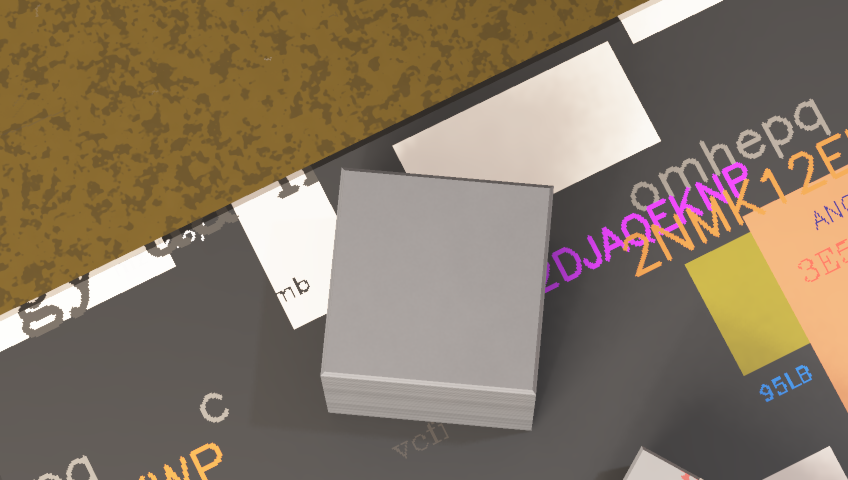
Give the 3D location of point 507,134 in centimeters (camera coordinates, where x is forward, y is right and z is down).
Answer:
(80.9, 2.1, -2.6)

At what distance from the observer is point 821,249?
80.2cm

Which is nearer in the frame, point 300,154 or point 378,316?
point 378,316

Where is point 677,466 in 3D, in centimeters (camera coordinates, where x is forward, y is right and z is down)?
(76.2, 6.0, 5.3)

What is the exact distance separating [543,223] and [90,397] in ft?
0.409

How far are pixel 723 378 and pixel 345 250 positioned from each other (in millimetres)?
106

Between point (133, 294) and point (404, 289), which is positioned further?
point (133, 294)

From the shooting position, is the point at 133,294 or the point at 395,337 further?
the point at 133,294

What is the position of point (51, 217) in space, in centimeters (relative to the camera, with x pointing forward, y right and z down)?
(153.8, -17.7, -1.1)

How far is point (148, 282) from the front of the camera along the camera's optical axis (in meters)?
0.802

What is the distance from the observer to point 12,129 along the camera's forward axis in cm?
154.8

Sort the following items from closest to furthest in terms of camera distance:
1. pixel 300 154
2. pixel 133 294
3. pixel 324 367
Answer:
1. pixel 324 367
2. pixel 133 294
3. pixel 300 154

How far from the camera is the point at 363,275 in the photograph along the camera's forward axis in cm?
75.0

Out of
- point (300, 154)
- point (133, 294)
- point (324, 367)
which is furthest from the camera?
point (300, 154)

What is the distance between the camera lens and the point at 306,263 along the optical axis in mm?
802

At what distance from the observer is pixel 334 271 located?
75.1 centimetres

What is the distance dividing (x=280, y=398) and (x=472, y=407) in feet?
0.177

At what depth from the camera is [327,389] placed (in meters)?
0.762

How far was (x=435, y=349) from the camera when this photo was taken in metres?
0.746

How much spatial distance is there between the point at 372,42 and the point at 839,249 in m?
0.771

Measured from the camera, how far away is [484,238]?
2.468 ft

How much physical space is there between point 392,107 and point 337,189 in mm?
744

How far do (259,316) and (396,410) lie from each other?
0.044 metres
